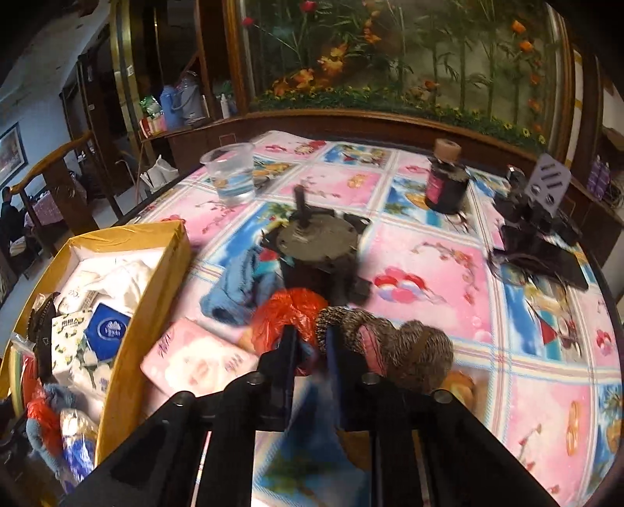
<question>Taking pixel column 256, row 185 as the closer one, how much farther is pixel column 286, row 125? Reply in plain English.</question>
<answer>Compared with pixel column 256, row 185, pixel column 286, row 125 is farther from the lens by 797 mm.</answer>
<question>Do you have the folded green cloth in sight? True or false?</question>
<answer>false</answer>
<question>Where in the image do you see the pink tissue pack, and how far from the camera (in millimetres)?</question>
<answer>column 195, row 359, 135 mm</answer>
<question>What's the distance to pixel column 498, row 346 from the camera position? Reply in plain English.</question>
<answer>Along the camera's viewing axis, pixel column 498, row 346 is 143 mm out.</answer>
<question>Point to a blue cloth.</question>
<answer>column 234, row 293</answer>
